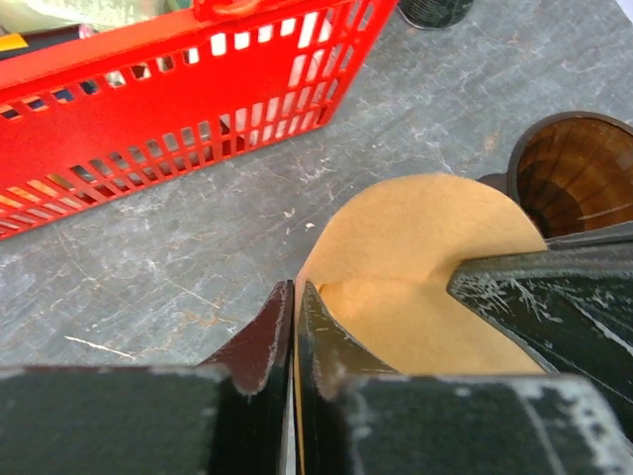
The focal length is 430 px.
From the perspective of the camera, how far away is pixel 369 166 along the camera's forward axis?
18.43 inches

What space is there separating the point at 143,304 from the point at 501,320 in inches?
13.69

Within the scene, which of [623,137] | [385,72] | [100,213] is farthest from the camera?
[385,72]

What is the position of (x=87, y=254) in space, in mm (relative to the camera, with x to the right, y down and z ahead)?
(-225, 17, 409)

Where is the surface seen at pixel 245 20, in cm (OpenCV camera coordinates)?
(-3.9, -11.8, 23.0)

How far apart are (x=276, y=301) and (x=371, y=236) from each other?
36 millimetres

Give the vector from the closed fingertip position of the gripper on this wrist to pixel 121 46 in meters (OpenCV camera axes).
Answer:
(-0.091, -0.116, 0.061)

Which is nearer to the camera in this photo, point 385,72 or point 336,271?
point 336,271

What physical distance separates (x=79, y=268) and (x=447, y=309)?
1.231 feet

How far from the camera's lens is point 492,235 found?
0.433 ft

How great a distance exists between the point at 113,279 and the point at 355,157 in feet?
0.915

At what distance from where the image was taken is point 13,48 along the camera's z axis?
1.065 feet

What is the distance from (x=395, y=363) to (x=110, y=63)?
0.201 metres

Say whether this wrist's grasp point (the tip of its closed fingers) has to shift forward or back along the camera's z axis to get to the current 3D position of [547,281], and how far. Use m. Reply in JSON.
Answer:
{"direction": "back", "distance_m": 0.025}

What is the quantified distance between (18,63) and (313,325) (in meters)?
0.203

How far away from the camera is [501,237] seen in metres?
0.132

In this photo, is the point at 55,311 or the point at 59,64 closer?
the point at 59,64

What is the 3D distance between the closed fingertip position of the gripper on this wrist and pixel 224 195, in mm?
311

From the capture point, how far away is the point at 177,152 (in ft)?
1.222

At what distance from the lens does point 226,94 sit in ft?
1.039

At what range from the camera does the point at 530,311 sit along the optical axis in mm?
133

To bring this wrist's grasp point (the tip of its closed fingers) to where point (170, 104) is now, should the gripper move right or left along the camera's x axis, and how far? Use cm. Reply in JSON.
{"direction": "left", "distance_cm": 9.6}

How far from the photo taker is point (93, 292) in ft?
1.313

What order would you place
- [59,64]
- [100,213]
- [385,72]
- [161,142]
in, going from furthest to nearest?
1. [385,72]
2. [100,213]
3. [161,142]
4. [59,64]

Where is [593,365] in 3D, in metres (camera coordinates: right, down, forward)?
(0.080, 0.037, 0.125)

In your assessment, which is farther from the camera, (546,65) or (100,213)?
(546,65)

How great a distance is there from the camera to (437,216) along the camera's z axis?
12.9cm
